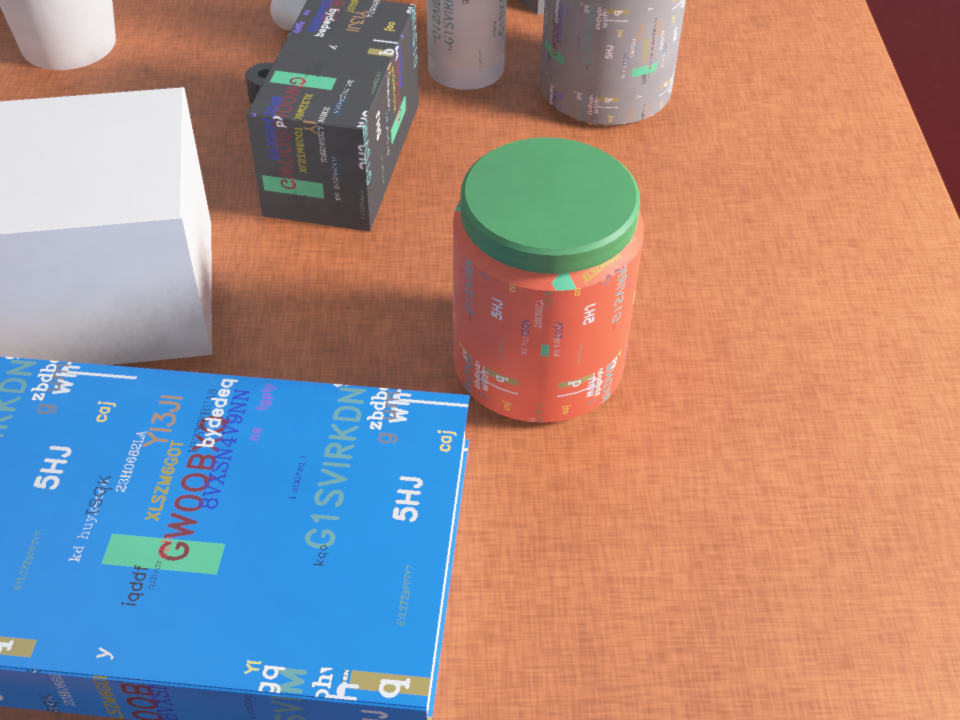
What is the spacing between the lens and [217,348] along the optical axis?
2.149 ft

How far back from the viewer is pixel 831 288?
69.1cm

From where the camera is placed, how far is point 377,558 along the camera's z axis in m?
0.528

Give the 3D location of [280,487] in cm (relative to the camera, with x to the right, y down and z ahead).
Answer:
(-8.9, 5.7, 55.2)

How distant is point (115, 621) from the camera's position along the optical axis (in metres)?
0.506

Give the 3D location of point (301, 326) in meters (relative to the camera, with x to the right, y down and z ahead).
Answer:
(-0.096, -0.018, 0.666)

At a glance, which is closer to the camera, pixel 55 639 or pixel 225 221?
pixel 55 639

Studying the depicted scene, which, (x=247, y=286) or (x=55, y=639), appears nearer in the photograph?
(x=55, y=639)

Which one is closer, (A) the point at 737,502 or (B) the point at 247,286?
(A) the point at 737,502

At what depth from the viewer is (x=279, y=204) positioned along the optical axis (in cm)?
71.5

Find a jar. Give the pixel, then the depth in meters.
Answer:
(544, 277), 0.548 meters

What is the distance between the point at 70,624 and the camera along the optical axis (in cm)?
50.5

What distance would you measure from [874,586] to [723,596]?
0.228 ft

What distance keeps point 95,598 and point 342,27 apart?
0.371 meters

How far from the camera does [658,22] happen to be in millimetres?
731

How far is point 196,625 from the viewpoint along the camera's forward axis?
505mm

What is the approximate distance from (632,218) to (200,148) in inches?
12.98

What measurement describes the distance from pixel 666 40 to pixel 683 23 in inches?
5.13
